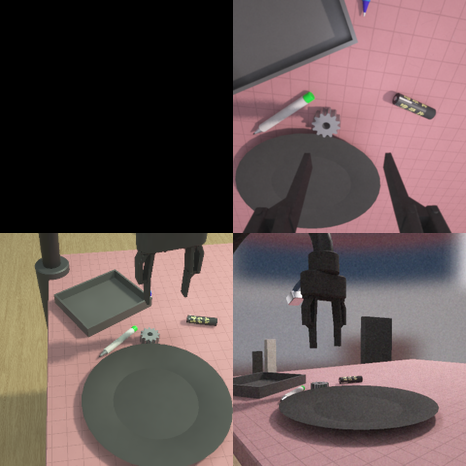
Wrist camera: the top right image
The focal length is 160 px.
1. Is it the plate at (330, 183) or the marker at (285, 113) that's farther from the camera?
The plate.
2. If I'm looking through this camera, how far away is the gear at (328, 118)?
Close to 22.5 cm.
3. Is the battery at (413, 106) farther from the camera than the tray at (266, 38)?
yes
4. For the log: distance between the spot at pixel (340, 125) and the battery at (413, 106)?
Somewhere around 11.3 cm.
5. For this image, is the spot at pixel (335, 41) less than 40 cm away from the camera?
yes
